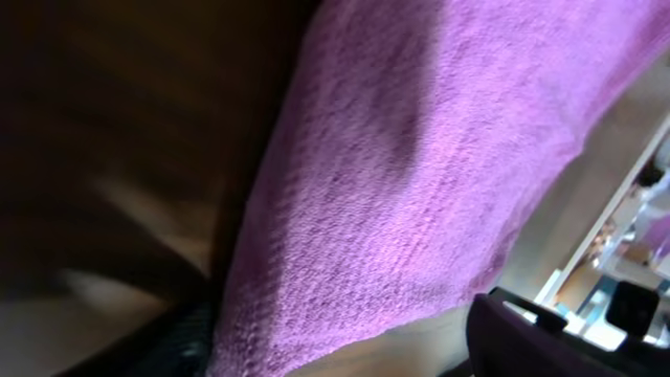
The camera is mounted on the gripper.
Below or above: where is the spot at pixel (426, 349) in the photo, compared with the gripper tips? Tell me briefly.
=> In the photo, the spot at pixel (426, 349) is below the gripper tips.
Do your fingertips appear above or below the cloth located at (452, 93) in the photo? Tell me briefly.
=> In the photo, the fingertips are below the cloth located at (452, 93).
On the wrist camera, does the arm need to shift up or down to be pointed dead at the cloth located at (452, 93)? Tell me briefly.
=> Up from the camera's view.
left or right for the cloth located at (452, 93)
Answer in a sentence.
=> I'm going with right.
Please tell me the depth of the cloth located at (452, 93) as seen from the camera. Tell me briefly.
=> Looks like 0.123 m.
